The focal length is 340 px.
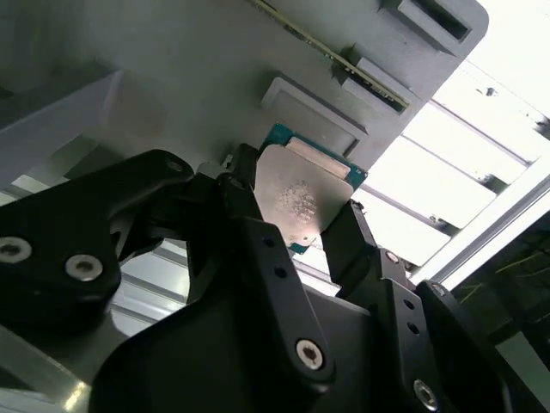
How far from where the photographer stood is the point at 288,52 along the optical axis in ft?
0.544

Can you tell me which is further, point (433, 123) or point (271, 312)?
point (433, 123)

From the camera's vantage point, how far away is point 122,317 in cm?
28.9

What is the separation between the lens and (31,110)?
117mm

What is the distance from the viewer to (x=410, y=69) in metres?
0.167

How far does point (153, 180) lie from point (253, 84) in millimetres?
100

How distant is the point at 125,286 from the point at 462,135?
26.0 cm

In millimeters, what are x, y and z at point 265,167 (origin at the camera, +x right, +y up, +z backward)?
(-3, 15, -136)

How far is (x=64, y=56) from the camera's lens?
6.68 inches

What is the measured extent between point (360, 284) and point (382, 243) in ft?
0.429

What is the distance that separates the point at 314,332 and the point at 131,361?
1.32 inches

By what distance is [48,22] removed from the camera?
16.2 centimetres

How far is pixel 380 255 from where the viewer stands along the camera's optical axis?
0.382ft

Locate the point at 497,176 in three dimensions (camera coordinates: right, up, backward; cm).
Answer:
(13.7, 1.7, -20.7)

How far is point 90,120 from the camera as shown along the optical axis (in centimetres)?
17.2

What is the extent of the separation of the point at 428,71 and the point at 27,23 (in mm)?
197

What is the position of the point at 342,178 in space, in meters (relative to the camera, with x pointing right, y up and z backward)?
(0.028, 0.011, -0.140)

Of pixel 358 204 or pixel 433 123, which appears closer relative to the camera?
pixel 358 204

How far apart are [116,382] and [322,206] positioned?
108mm

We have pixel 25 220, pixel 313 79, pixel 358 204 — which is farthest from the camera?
pixel 313 79

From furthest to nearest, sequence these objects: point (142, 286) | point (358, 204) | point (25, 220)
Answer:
point (142, 286) > point (358, 204) > point (25, 220)

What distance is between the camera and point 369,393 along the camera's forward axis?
0.225 feet

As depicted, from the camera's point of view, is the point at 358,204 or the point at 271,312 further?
the point at 358,204
